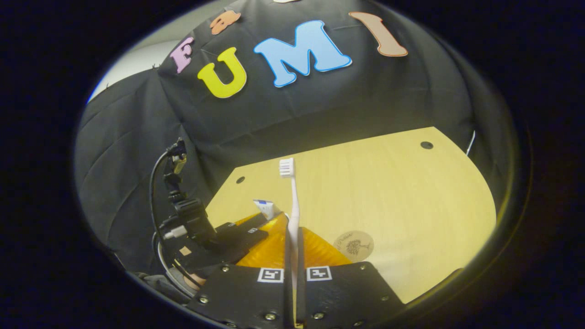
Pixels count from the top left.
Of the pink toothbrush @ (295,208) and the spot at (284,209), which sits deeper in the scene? the spot at (284,209)
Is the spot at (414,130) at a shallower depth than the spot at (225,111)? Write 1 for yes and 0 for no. 1
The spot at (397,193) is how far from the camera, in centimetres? 30.8cm
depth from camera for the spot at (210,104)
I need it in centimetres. 70.6cm
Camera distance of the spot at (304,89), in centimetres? 53.7cm
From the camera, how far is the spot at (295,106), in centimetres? 61.0cm
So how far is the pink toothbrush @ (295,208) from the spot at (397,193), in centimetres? 31.2cm
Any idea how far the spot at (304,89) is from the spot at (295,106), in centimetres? 10.2cm
